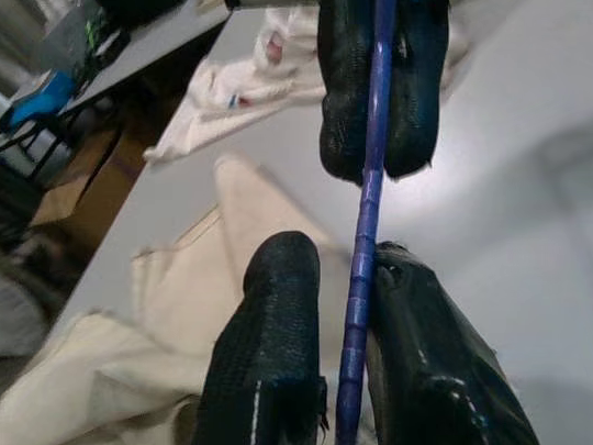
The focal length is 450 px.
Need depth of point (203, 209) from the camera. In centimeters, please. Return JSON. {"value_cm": 59.2}
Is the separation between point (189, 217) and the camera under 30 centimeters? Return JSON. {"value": false}
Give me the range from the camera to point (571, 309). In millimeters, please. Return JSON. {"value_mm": 280}
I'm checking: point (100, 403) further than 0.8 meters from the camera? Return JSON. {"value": false}
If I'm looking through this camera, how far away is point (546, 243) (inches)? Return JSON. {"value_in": 12.3}
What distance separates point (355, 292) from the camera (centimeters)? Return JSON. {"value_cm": 8.3}
